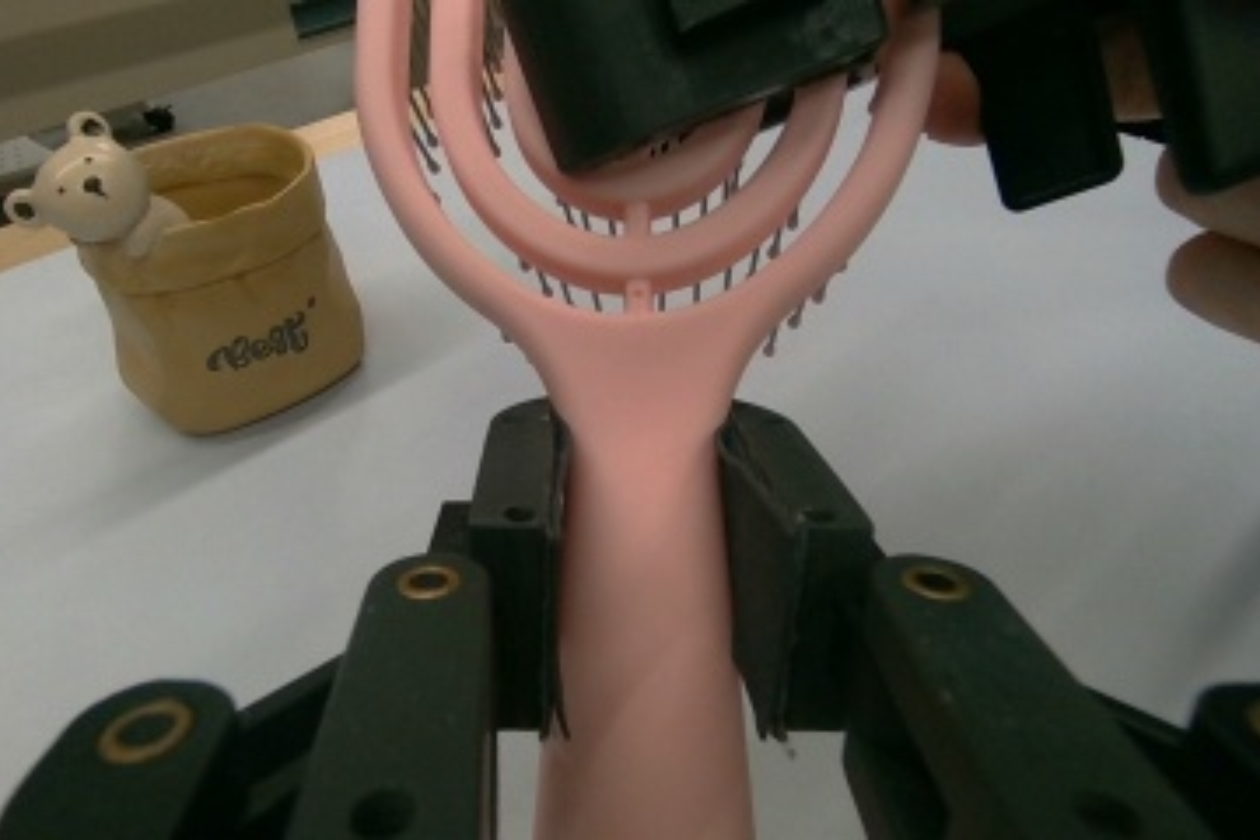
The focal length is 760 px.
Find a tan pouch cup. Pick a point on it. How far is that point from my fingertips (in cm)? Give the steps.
Where the fingertips would meet: at (621, 470), depth ≈ 11.4 cm
Tan pouch cup: at (232, 306), depth ≈ 23.4 cm
Forward = object depth - fingertip depth = 23.4 - 11.4 = 12.0 cm
Right of the fingertips ≈ -11.0 cm
Down from the fingertips ≈ -4.3 cm
Total distance = √(forward² + right² + down²) = √(12.0² + (-11.0)² + (-4.3)²) = 16.8 cm
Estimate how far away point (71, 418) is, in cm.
27.7
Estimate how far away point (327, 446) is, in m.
0.260
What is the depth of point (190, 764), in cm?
5.5
